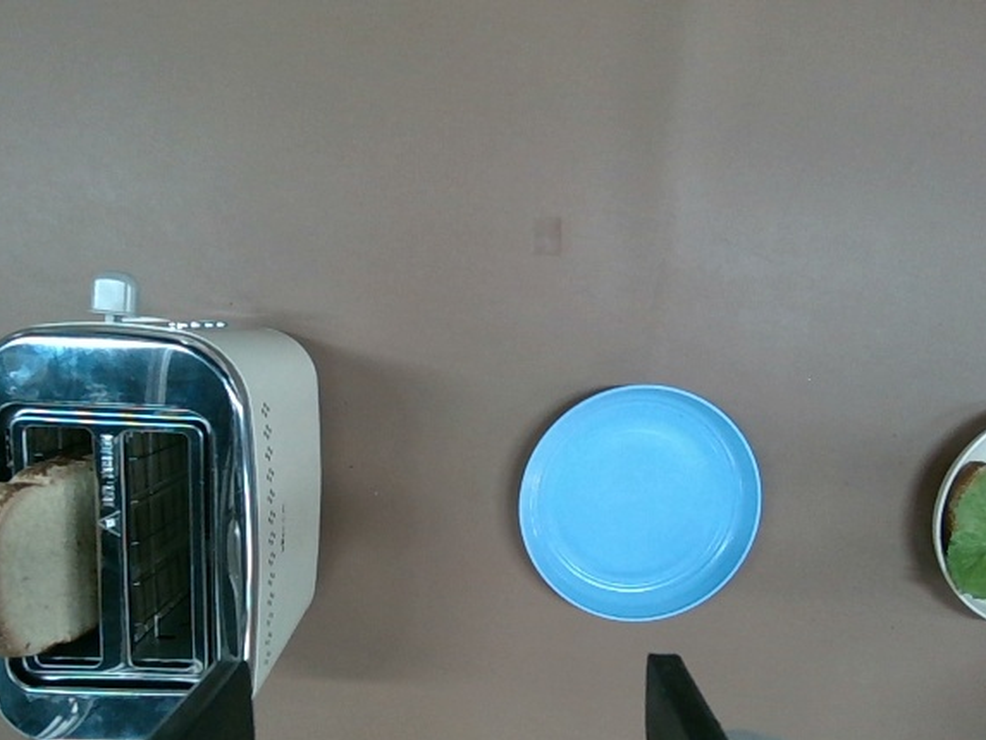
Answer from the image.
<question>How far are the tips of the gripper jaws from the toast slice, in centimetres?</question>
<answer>29.4 centimetres</answer>
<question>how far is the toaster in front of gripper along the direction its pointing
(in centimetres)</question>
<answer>24.7 centimetres</answer>
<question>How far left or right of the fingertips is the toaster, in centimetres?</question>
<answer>12.6 centimetres to the left</answer>
